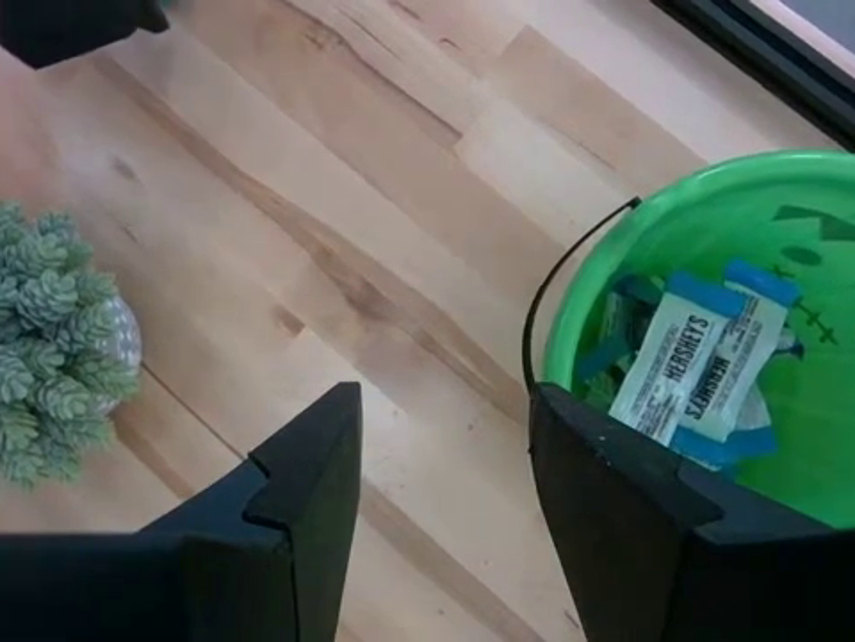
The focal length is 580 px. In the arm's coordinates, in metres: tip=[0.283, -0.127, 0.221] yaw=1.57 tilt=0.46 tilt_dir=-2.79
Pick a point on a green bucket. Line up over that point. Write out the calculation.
Green bucket: at (829, 216)
Where the gripper would land: (490, 376)
Offset right in the picture ~ 0.129 m
Offset up in the picture ~ 0.064 m
Picture right, in the arm's axes = (cos(yaw), sin(yaw)) = (cos(1.57), sin(1.57)) = (0.001, 1.000)
Picture up, in the arm's axes = (-sin(yaw), cos(yaw)) = (-1.000, 0.001)
Move = offset right * picture right + offset up * picture up = 0.129 * (0.001, 1.000) + 0.064 * (-1.000, 0.001) = (-0.064, 0.129) m
Goal = tip + move = (0.283, -0.127) + (-0.064, 0.129) = (0.219, 0.002) m
Length of the move = sqrt((-0.064)**2 + 0.129**2) = 0.144 m
Lined up to begin with (within 0.02 m)? 0.144 >= 0.02, so no
